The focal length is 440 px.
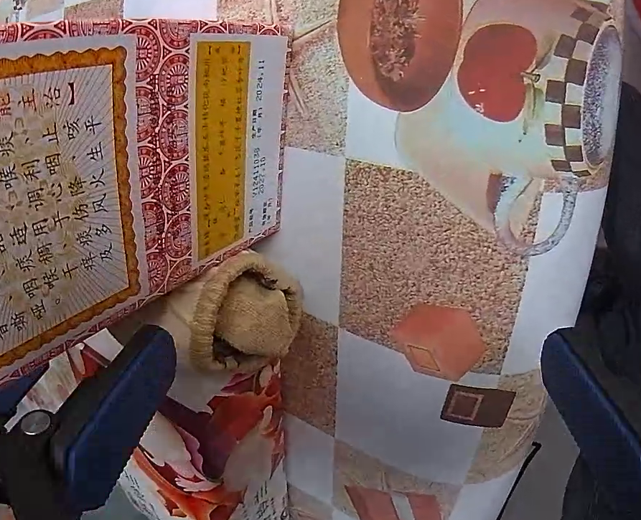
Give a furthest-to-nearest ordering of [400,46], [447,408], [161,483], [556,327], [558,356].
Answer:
[161,483] → [447,408] → [556,327] → [400,46] → [558,356]

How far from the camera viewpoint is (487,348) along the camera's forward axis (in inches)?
5.85

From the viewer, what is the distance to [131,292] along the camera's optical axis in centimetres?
11.3

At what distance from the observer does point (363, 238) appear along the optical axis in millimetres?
157

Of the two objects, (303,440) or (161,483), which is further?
(303,440)

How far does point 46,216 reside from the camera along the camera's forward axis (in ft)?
0.268

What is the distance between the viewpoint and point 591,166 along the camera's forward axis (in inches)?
4.57

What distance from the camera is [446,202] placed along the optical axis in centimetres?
13.5

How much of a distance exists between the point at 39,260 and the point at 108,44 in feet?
0.161

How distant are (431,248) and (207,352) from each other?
0.270 ft

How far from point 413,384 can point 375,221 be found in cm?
6.9

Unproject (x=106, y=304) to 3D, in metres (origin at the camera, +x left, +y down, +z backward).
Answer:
(0.056, 0.013, -0.106)

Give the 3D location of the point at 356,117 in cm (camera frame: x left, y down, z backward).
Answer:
(-1.2, -4.7, -14.0)

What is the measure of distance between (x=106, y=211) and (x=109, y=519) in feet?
0.845

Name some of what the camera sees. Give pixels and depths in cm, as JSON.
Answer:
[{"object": "rolled tan sock", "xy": [245, 310], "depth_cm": 14.9}, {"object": "red medicine box", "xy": [15, 200], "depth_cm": 7.3}, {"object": "floral tissue box", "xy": [215, 464], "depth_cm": 16.6}]

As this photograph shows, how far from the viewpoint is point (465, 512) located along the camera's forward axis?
0.195 metres

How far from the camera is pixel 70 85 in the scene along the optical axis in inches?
3.02

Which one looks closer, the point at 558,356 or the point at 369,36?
the point at 558,356
